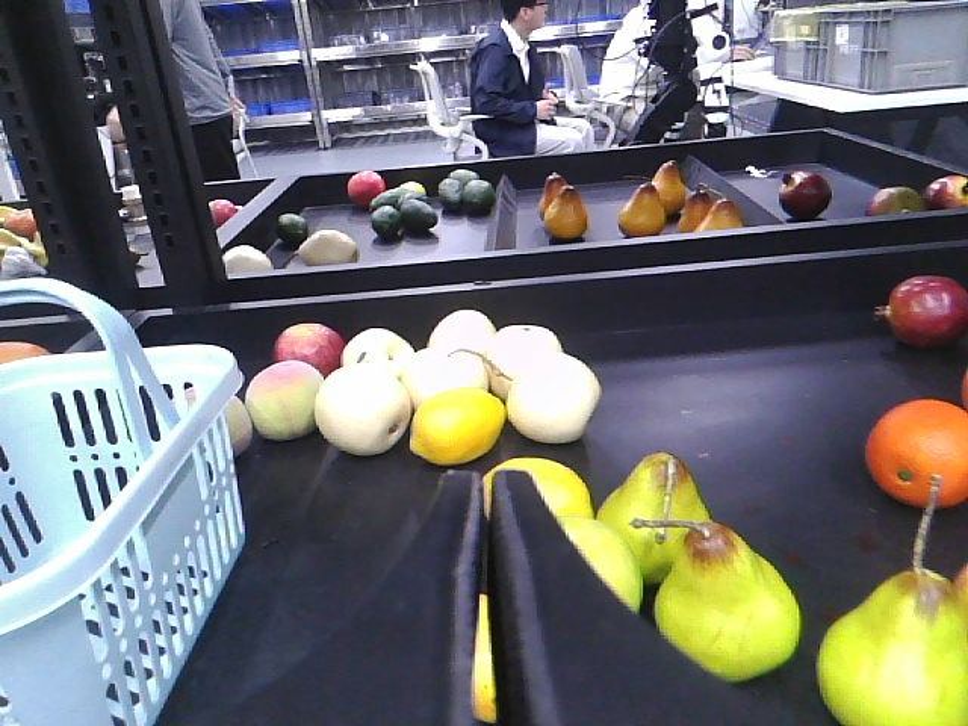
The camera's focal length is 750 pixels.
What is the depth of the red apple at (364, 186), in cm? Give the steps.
Real size ≈ 7.6 cm
Edge pixels: (351, 199), (377, 174)
Size in pixels = sqrt((377 - 351)^2 + (199 - 174)^2) = 36 px
Distance from the camera = focal length * real size / size in pixels = 750 * 7.6 / 36 = 158.3 cm
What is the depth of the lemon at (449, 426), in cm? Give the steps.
Real size ≈ 7.8 cm
Edge pixels: (412, 426), (501, 426)
Size in pixels = 501 - 412 = 89 px
Distance from the camera = focal length * real size / size in pixels = 750 * 7.8 / 89 = 65.7 cm
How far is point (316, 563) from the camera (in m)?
0.553
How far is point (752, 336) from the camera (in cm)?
85.0
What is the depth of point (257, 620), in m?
0.505
